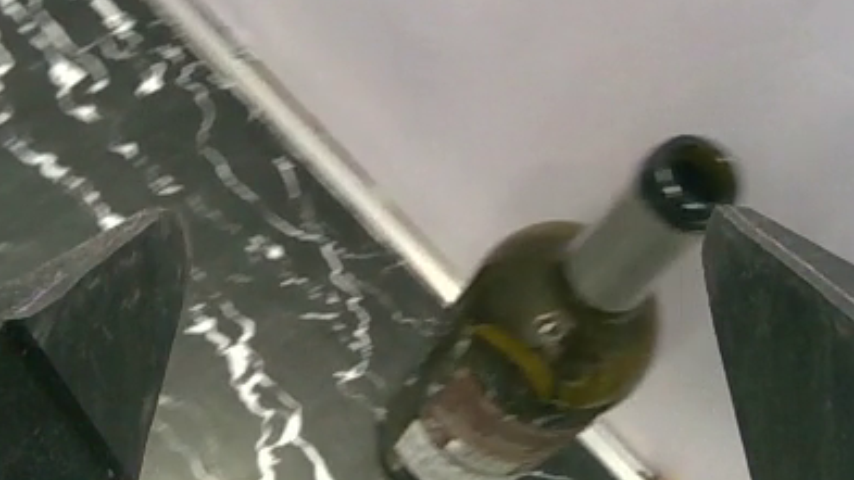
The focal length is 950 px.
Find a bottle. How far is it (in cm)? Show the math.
Location: (539, 355)
Edges: (484, 264), (641, 372)
Span in pixels = √((641 − 484)² + (372 − 264)²) = 191 px
Actual span ≈ 6.8 cm
Depth = focal length × actual span ÷ span in pixels = 950 × 6.8 ÷ 191 = 33.8 cm
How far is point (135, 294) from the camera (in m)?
0.126
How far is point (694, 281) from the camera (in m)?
0.413
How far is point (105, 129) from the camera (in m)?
0.544
